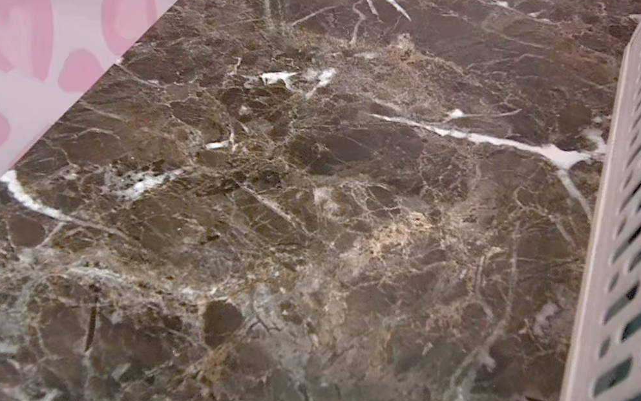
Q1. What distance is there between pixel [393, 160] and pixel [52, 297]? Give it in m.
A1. 0.157 m

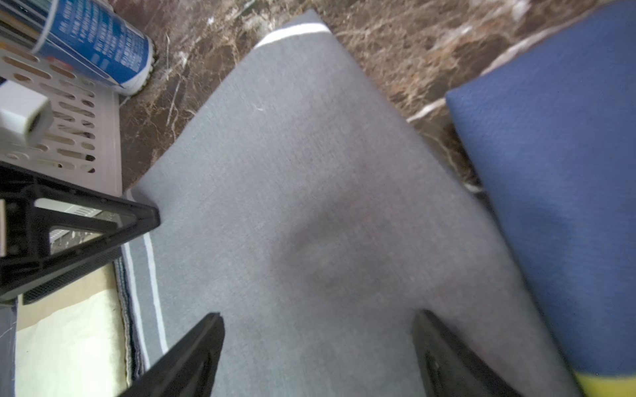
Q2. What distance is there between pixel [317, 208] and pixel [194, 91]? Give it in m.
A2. 0.172 m

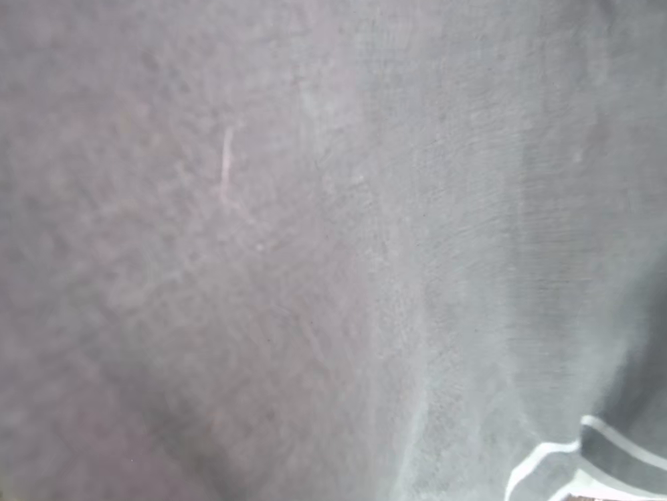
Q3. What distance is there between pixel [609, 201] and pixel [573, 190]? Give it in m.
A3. 0.012 m

